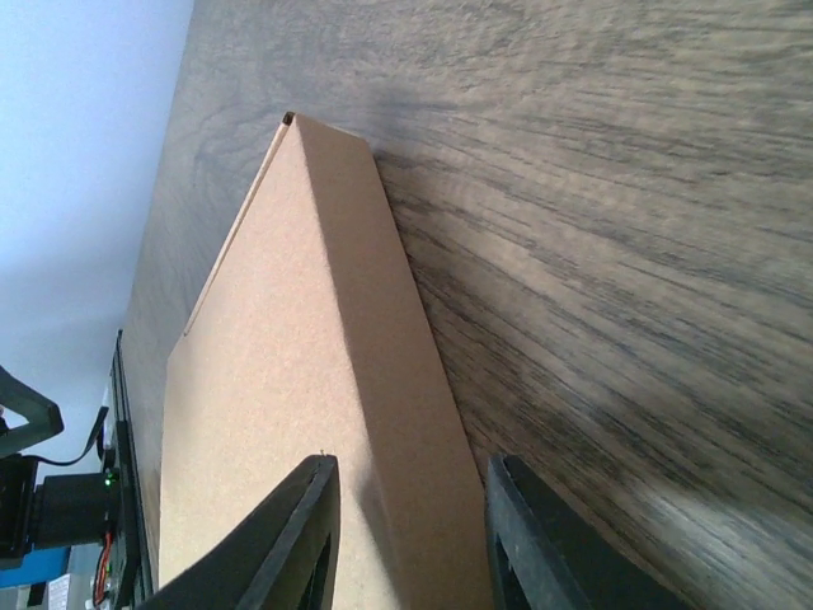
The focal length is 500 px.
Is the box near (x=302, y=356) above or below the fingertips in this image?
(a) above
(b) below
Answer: a
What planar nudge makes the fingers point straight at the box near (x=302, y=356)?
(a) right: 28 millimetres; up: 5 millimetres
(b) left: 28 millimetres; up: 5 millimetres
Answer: b
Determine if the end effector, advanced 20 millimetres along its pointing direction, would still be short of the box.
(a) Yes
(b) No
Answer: a
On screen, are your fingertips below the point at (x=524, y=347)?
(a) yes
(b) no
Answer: a
